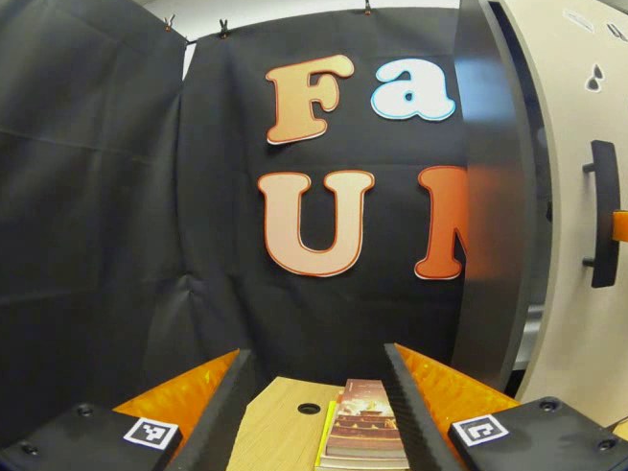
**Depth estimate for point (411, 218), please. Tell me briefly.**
The scene depth at point (411, 218) is 28.0in.

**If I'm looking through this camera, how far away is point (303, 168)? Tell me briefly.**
Point (303, 168) sits 31.7in from the camera.

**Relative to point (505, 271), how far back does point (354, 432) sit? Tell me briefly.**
Point (354, 432) sits deeper in the scene than point (505, 271), by 3.2in.

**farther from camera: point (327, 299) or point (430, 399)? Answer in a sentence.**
Between point (327, 299) and point (430, 399), the more distant from the lens is point (327, 299).

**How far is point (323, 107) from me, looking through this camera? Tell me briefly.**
The camera's distance to point (323, 107) comes out to 31.1in.

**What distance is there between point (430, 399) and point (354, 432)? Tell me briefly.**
Measured in 3D, the distance from point (430, 399) to point (354, 432) is 17.7in.

